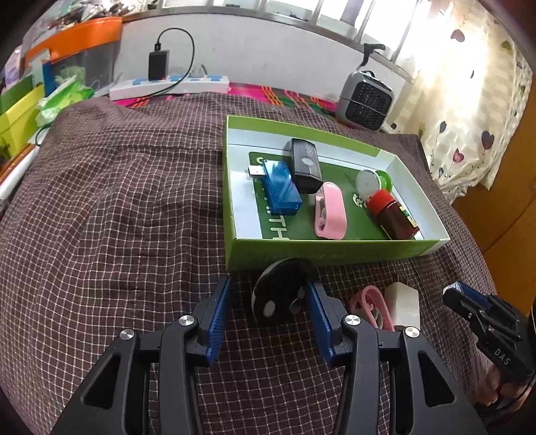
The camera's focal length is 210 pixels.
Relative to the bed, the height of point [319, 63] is 9.0cm.
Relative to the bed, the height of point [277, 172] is 2.1cm.
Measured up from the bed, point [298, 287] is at 2.2cm.
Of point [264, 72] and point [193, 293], point [193, 293] is lower.
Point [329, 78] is 5.7cm above the bed.
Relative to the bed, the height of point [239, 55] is 5.8cm.
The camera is 12.3cm above the bed.
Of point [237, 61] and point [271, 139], point [271, 139] is lower.
